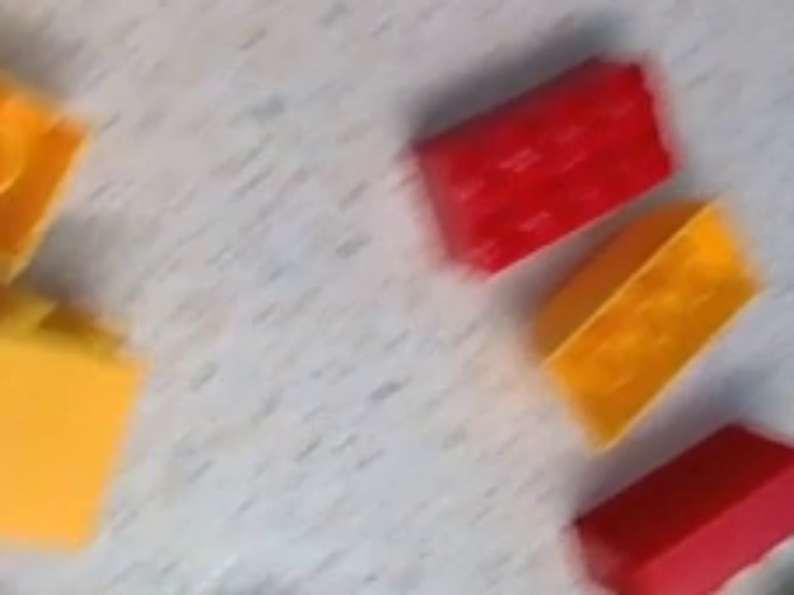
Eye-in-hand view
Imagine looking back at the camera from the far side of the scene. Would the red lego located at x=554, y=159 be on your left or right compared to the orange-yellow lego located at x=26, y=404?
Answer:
Left.
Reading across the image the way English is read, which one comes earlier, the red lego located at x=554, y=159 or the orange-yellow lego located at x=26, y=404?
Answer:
The orange-yellow lego.
